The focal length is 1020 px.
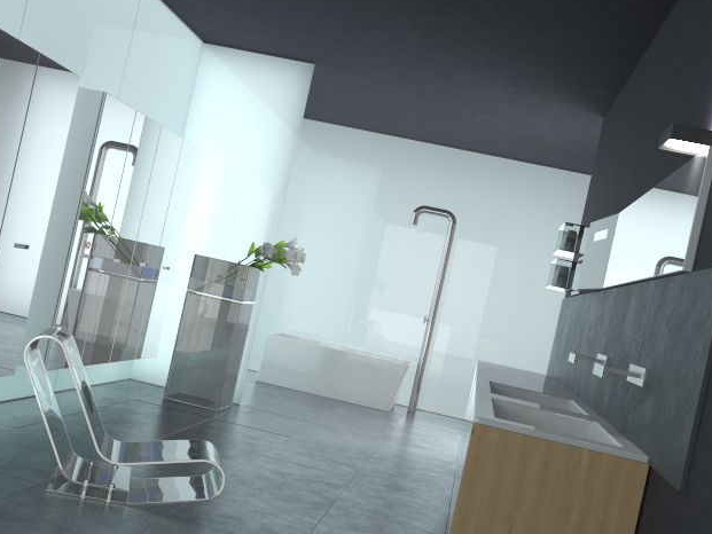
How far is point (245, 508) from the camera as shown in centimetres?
638

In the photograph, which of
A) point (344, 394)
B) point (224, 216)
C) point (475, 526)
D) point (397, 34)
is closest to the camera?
point (475, 526)

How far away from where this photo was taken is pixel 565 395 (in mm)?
7053

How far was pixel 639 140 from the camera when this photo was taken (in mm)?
7081

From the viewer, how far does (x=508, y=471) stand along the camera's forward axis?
13.8 feet

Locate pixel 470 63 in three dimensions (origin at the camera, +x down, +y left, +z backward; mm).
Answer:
(-1903, -1073, -9542)

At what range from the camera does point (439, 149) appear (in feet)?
48.0

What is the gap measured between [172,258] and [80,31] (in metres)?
2.90

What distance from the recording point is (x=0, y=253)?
674 cm

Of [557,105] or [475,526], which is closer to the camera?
[475,526]

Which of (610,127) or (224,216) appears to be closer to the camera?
(610,127)

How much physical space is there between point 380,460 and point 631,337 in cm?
443

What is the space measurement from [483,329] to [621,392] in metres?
9.22

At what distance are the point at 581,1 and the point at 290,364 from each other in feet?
24.9

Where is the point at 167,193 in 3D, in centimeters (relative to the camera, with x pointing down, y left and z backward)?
(-71, 181, -982)

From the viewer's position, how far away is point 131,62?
9284 millimetres

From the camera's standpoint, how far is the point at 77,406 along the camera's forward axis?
28.5ft

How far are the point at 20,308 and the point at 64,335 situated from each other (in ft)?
4.35

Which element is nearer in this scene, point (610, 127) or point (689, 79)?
point (689, 79)

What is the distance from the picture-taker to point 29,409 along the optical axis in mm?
8070

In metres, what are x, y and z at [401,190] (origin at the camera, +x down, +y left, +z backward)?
(-1.10, -0.66, -14.68)

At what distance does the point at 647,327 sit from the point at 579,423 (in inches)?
29.5

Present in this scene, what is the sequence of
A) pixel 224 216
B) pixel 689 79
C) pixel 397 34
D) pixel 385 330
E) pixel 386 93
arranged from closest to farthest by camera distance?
pixel 689 79, pixel 397 34, pixel 224 216, pixel 386 93, pixel 385 330
